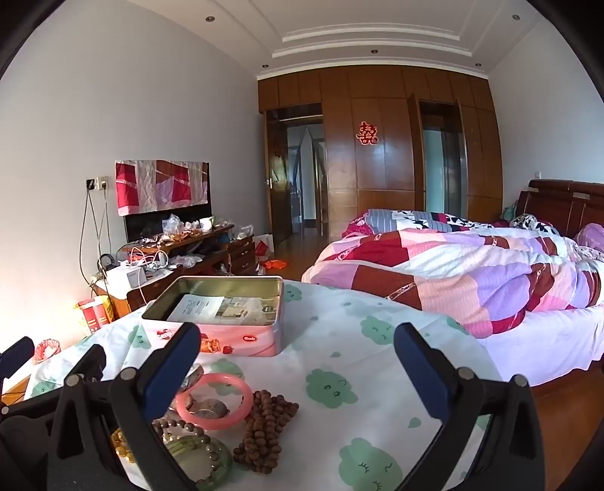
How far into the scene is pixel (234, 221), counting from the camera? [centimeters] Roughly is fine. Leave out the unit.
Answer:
256
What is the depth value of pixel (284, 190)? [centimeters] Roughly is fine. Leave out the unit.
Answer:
376
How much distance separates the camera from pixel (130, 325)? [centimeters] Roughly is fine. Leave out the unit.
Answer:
31
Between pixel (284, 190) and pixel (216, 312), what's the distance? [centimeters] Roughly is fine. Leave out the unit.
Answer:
360
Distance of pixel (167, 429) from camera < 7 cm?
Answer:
nope
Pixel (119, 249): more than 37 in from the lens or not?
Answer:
yep
